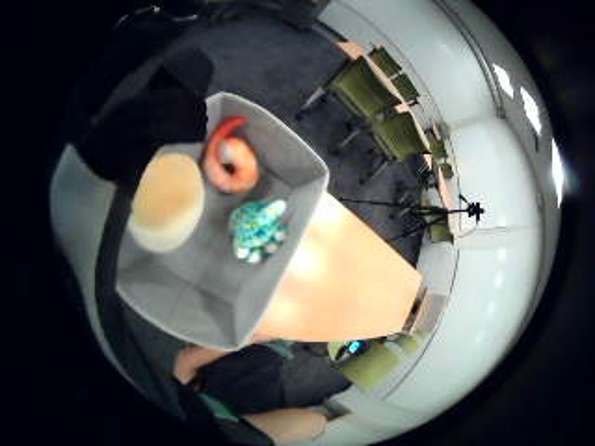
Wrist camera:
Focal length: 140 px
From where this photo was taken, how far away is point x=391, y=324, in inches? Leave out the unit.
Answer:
20.1
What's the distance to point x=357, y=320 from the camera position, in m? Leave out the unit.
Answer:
0.424
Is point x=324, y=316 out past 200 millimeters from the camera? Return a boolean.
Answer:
true
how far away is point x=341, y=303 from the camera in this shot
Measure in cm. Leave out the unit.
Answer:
39.8
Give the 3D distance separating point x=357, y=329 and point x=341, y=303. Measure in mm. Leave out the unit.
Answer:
188
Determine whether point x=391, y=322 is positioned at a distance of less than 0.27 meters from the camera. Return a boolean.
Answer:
false
